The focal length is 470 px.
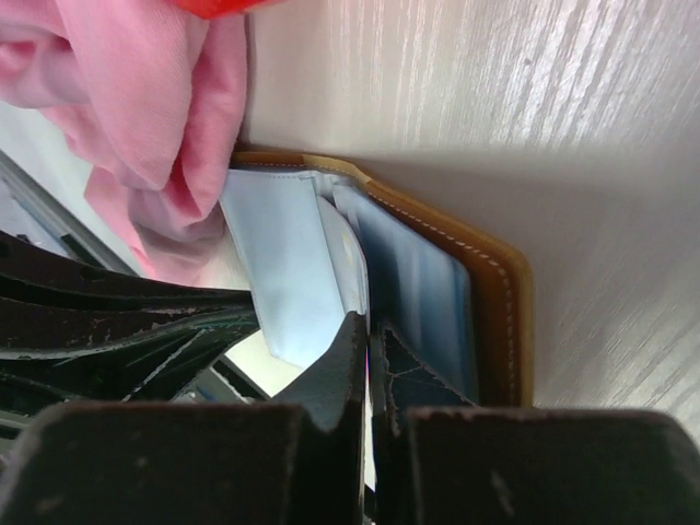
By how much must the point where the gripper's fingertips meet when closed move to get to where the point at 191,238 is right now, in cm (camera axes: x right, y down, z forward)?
(-7.4, -2.7, 5.9)

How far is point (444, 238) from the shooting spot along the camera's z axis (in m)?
0.124

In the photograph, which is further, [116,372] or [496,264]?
[116,372]

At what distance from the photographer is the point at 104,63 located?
120 mm

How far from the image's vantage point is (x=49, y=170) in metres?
0.438

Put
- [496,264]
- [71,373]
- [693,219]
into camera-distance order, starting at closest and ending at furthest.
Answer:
[693,219], [496,264], [71,373]

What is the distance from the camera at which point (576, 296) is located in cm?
11.2

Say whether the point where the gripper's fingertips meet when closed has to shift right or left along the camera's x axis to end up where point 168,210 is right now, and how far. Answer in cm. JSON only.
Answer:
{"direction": "left", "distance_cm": 7.7}

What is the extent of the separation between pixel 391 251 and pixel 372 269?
13 mm

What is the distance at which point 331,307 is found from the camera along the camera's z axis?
179mm

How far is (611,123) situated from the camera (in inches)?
3.42

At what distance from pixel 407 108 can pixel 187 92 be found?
0.061 meters

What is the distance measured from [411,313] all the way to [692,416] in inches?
2.89

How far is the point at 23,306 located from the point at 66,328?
15mm

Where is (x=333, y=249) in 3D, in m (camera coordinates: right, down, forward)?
(-0.005, -0.004, 0.162)

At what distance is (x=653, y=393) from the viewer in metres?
0.110

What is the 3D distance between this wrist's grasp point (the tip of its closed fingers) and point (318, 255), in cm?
3.2

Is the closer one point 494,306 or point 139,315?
point 494,306

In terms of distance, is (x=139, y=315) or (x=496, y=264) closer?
(x=496, y=264)

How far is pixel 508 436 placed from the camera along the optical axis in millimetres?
32

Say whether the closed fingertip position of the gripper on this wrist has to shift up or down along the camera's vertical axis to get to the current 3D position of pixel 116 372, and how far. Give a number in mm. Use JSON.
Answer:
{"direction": "down", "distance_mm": 29}

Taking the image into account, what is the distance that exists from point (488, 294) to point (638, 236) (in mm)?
39

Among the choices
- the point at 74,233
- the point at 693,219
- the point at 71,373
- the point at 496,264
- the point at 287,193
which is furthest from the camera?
the point at 74,233

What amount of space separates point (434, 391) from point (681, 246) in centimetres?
5.7

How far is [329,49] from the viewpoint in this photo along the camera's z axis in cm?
12.8

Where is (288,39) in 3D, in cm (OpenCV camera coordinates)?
(-1.8, -6.4, 13.8)

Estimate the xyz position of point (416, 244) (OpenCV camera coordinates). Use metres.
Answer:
(0.018, -0.005, 0.127)
